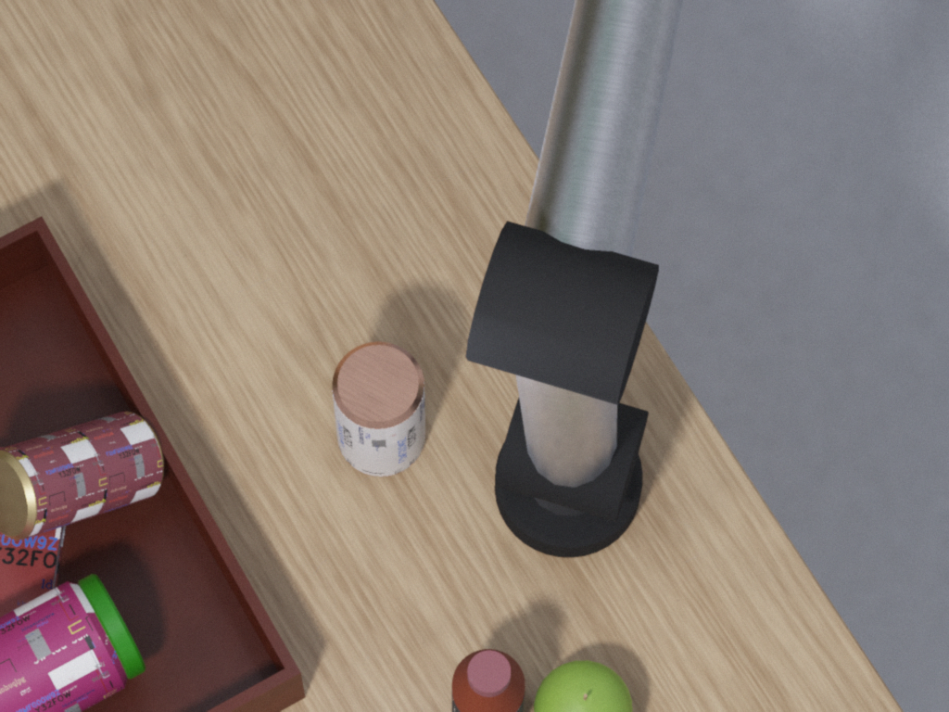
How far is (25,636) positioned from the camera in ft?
7.430

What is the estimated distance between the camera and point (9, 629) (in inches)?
89.42

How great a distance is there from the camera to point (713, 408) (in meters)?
3.165

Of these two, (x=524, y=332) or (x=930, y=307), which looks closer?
(x=524, y=332)

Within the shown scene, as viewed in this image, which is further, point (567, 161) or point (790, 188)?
point (790, 188)

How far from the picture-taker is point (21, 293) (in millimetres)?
2462

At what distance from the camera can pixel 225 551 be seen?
2320mm

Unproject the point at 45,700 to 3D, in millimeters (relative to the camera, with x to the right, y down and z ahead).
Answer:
(-299, 240, 2263)

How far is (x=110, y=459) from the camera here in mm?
2312

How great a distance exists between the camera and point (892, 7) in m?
3.311

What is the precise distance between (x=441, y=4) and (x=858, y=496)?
0.663 meters

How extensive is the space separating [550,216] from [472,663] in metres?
0.496

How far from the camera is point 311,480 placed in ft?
7.930

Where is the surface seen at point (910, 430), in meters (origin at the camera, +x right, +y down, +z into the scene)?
(0.425, 0.073, 3.159)

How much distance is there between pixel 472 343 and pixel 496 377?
2.048ft

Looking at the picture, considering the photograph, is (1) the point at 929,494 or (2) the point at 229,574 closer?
(2) the point at 229,574

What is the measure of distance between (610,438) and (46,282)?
1.697 ft

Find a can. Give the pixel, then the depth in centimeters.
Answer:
[379, 408], 230.8 centimeters
